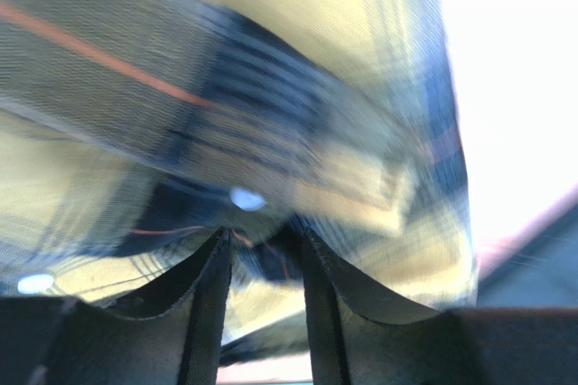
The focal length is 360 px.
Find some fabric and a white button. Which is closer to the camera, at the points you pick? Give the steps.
Fabric: pixel (114, 100), depth ≈ 11.0 cm
White button: pixel (247, 200), depth ≈ 13.7 cm
Depths: 11.0 < 13.7
Answer: fabric
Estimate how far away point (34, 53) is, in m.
0.099
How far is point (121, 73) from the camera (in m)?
0.105
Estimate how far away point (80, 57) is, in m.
0.101
